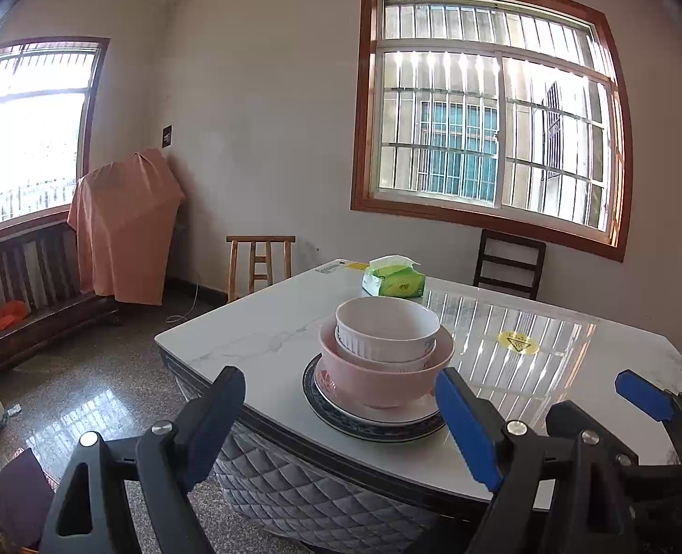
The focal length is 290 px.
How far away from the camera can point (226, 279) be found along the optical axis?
2059mm

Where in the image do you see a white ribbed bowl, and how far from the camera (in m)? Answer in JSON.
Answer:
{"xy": [386, 329], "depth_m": 0.337}

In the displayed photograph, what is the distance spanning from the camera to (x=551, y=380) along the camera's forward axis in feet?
1.181

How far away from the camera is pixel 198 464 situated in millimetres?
61

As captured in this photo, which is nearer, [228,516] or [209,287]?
[228,516]

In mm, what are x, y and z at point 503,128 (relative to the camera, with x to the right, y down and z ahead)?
(830, -771, 1141)

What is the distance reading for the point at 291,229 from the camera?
1691 millimetres

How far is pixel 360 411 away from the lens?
0.942 ft

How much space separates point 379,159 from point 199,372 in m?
1.500

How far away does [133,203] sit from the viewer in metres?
1.604

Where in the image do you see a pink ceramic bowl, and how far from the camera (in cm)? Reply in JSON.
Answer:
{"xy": [381, 377], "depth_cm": 23.8}

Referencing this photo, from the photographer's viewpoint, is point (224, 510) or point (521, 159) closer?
point (224, 510)

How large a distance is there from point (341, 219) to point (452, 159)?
71.1cm

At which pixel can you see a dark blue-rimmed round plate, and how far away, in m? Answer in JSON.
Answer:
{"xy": [376, 428], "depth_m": 0.257}

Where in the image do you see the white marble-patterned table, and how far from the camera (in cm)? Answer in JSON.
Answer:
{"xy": [260, 336], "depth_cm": 48.1}

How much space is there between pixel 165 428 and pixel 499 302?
0.799 metres

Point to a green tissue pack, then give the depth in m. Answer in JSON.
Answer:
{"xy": [394, 282], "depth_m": 0.666}

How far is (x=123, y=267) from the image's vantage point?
1579mm

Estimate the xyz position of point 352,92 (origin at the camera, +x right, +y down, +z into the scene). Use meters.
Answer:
(0.063, -1.010, 1.318)

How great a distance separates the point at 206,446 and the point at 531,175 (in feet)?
5.510

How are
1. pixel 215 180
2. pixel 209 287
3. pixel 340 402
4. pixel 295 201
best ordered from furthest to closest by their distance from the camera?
pixel 209 287 → pixel 215 180 → pixel 295 201 → pixel 340 402

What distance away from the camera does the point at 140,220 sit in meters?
1.626
